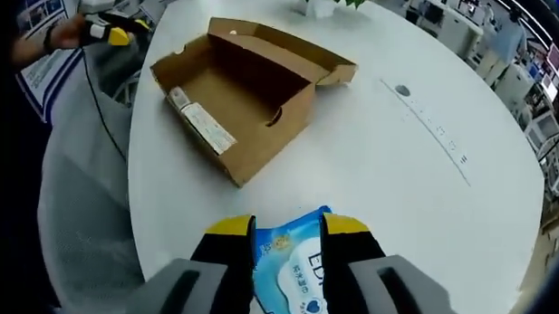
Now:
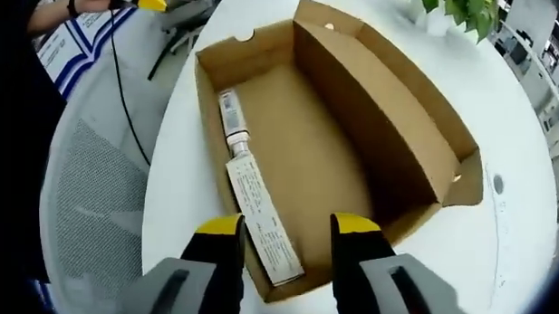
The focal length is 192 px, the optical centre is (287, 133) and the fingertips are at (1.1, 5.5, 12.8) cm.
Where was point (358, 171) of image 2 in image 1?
[267, 108]
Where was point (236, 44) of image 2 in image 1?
[175, 57]
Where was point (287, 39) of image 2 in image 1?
[207, 46]
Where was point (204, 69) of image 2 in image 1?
[157, 77]
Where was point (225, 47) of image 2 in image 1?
[168, 60]
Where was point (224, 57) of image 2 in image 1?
[168, 67]
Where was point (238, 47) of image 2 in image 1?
[177, 58]
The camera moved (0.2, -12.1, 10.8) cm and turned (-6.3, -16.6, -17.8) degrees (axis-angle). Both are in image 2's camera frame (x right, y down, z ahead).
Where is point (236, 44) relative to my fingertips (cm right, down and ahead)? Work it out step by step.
In image 1: (175, 57)
Lens distortion: too large to triangulate
Estimated depth: about 24.2 cm
Right of the camera: about -7.0 cm
Down from the camera: about -12.4 cm
Offset = (right, down, depth) - fingertips = (-7.0, -12.4, 24.2) - (1.1, 5.5, 12.8) = (-8.1, -17.9, 11.4) cm
Between the fingers? no
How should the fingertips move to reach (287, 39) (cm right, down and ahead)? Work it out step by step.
In image 1: (207, 46)
Lens distortion: too large to triangulate
Estimated depth: about 26.4 cm
Right of the camera: about 0.1 cm
Down from the camera: about -14.1 cm
Offset = (right, down, depth) - fingertips = (0.1, -14.1, 26.4) - (1.1, 5.5, 12.8) = (-1.0, -19.6, 13.6) cm
Between the fingers? no
